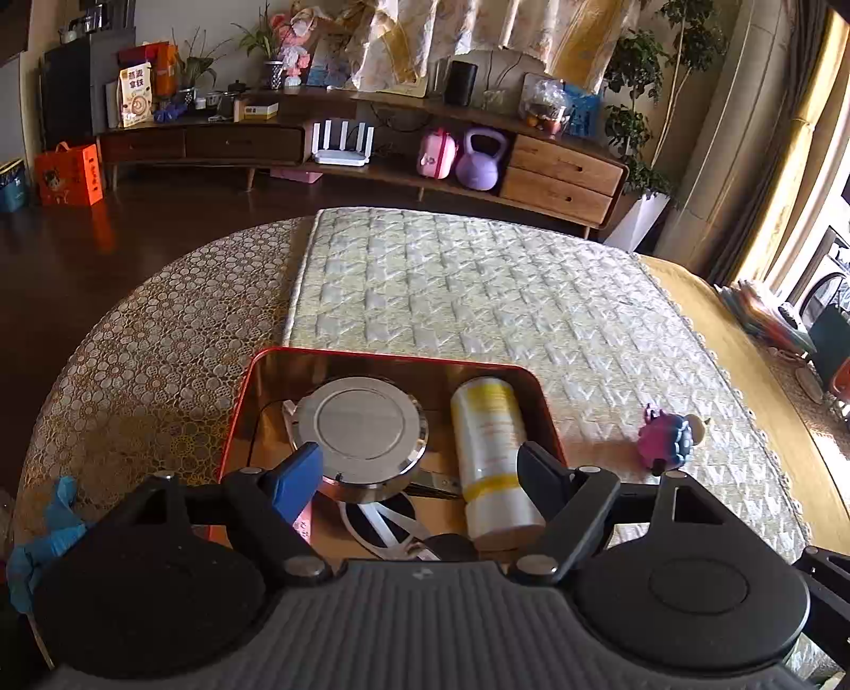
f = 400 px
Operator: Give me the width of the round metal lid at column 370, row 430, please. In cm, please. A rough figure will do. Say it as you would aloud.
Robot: Seven centimetres
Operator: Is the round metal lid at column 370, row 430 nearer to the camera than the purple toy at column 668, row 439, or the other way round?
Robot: The round metal lid
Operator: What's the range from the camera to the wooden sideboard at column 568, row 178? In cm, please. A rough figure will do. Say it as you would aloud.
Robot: One hundred forty-five centimetres
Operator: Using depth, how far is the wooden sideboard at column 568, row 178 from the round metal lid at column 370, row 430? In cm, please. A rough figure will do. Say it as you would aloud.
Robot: One hundred fifty-nine centimetres
